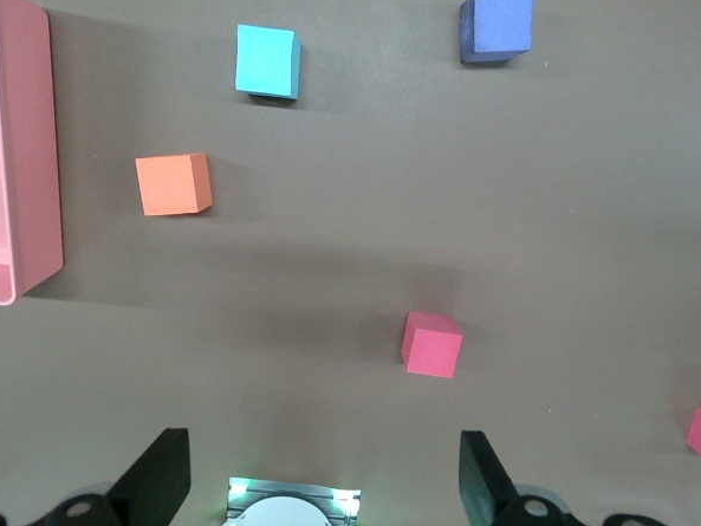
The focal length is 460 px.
Could you tell me how far apart the spot at (x=641, y=507) and the spot at (x=643, y=202) really are?
A: 143 mm B: 262 mm C: 480 mm D: 882 mm

C

Could you tell me how far apart the spot at (x=620, y=367) and the spot at (x=95, y=23) really are?
A: 787 mm B: 381 mm

A

Could you tell me how far apart the spot at (x=294, y=289) and the spot at (x=63, y=446) really are?
A: 413 mm B: 194 mm C: 92 mm

A

Tell me which of the spot at (x=620, y=367) and the spot at (x=140, y=104) sits nearer to the lens.
A: the spot at (x=620, y=367) B: the spot at (x=140, y=104)

B

Can you tell how far the spot at (x=294, y=289) is from the camera?
A: 116 mm B: 344 mm C: 199 mm D: 593 mm

D

